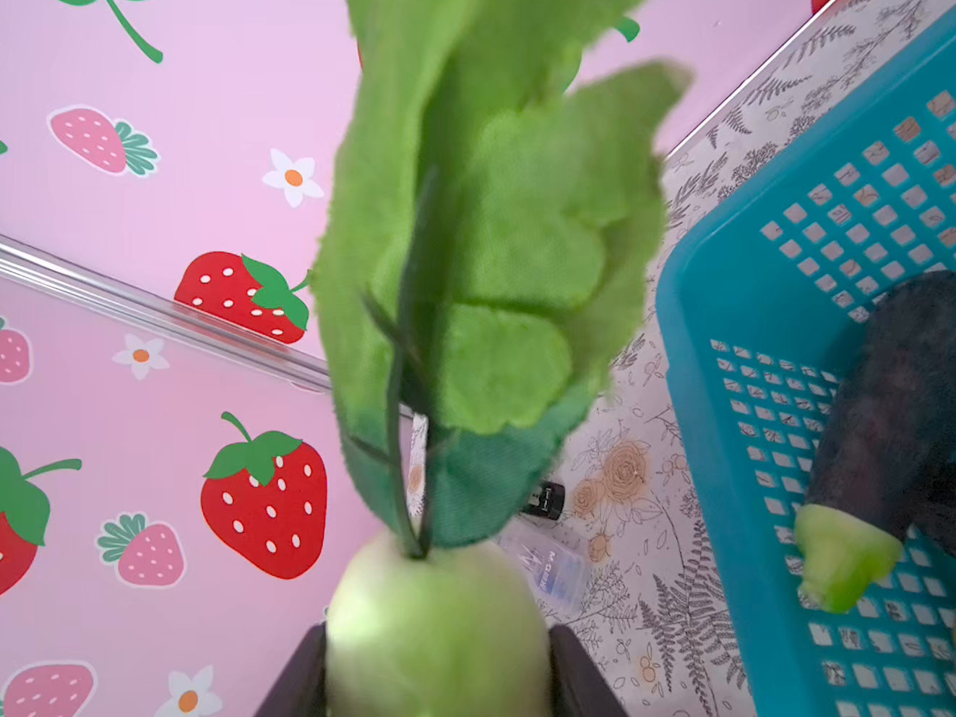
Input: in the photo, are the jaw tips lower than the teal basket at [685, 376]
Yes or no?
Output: yes
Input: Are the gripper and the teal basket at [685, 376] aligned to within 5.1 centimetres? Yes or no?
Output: no
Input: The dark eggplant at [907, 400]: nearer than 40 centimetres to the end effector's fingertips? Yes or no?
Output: yes
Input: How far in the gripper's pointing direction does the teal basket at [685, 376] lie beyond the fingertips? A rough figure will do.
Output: about 13 centimetres
